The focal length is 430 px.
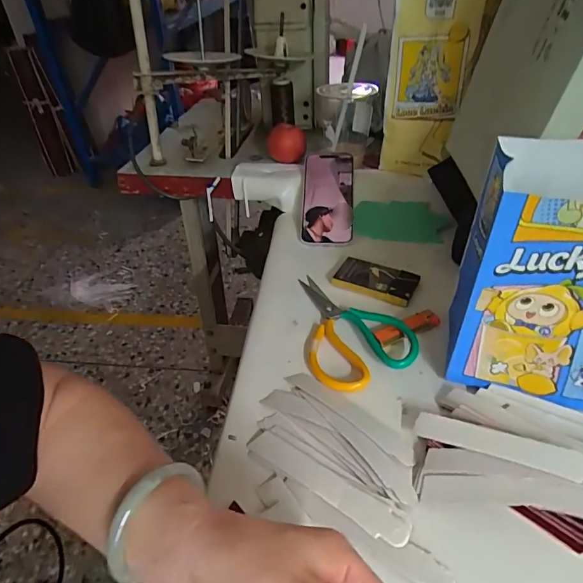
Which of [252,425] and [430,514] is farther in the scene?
[252,425]

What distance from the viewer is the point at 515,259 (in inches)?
13.07

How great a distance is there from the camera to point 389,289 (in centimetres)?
53.1

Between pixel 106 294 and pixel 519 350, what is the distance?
1649 millimetres

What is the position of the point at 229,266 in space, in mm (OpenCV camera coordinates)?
(-254, -104, 1766)

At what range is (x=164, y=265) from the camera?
6.184ft

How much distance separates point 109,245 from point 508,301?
2.037 metres

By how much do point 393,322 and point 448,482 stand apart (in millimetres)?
178

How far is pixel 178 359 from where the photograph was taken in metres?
1.462

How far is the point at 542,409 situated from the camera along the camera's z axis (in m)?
0.399

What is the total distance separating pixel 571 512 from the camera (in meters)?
0.319

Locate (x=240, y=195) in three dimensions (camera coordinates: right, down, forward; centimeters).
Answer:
(-8.8, -16.5, 73.3)

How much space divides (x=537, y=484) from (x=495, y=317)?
131mm

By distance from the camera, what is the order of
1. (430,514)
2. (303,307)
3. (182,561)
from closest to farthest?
(182,561) < (430,514) < (303,307)

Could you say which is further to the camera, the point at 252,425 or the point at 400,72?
the point at 400,72

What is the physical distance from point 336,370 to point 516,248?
21.7cm

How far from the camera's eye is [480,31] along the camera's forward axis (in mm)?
486

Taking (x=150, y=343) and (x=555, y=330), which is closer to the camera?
(x=555, y=330)

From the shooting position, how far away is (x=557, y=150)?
375 mm

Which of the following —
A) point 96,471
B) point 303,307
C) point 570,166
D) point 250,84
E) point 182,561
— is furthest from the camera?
point 250,84

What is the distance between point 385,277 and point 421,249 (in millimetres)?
101

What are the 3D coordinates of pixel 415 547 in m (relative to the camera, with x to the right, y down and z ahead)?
(0.091, 0.187, 0.324)

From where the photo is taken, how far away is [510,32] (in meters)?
0.391
